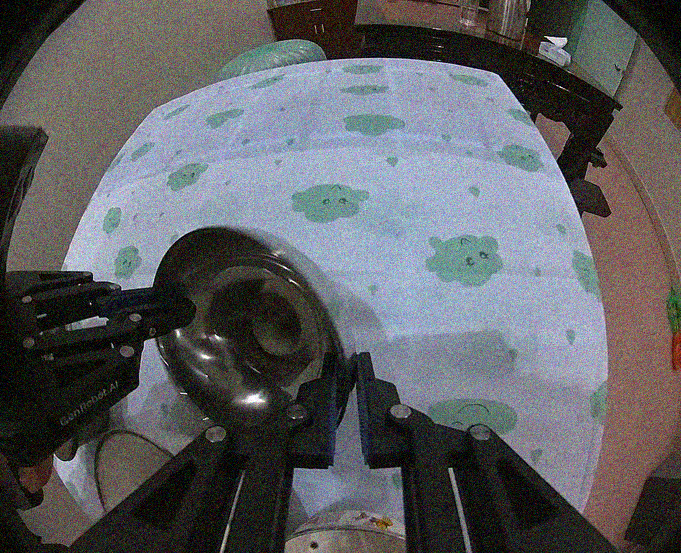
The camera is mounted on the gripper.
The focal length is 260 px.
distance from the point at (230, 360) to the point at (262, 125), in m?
0.293 metres
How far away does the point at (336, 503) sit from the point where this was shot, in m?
0.144 metres
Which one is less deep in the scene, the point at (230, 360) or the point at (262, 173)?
The point at (230, 360)
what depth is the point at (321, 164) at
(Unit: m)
0.240 metres
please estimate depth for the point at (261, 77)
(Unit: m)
0.350 metres
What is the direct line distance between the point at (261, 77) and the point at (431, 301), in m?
0.499 metres
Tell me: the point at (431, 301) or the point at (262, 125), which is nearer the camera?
The point at (431, 301)
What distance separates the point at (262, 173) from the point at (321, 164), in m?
0.064 metres
